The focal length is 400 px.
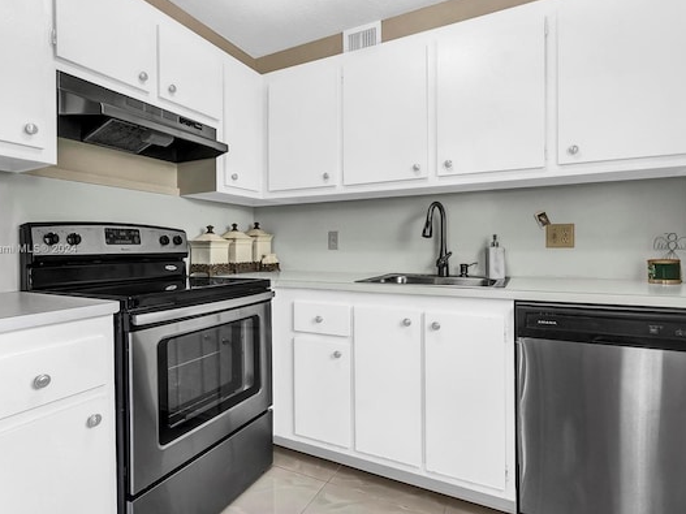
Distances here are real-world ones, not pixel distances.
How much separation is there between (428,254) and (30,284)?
1937 mm

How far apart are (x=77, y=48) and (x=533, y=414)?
7.29ft

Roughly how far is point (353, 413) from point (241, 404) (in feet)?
1.72

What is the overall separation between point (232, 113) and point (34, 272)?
1.25 meters

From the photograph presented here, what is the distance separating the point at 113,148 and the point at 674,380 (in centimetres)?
246

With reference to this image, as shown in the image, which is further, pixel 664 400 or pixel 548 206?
pixel 548 206

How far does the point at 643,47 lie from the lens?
5.32 ft

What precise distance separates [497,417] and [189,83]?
2.05 metres

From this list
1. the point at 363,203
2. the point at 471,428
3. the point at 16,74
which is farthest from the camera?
the point at 363,203

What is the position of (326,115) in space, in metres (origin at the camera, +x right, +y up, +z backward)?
(-0.10, 0.80, -2.26)

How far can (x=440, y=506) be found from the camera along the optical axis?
1.79 meters

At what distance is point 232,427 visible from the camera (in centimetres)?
177

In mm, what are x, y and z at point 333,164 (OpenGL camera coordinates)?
(-55, 521, -2262)

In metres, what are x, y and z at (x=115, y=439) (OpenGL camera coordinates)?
(-0.75, -0.60, -1.30)

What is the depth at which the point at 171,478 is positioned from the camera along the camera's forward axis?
1459 millimetres

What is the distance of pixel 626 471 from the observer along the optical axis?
145 centimetres

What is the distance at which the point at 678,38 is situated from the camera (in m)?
1.58

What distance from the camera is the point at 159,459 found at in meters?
1.41

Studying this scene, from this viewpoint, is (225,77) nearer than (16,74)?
No

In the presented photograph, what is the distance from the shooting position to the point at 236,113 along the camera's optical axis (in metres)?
2.25

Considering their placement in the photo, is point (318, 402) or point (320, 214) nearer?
point (318, 402)

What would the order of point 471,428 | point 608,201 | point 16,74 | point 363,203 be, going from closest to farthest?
point 16,74, point 471,428, point 608,201, point 363,203

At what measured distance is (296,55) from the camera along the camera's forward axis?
265cm
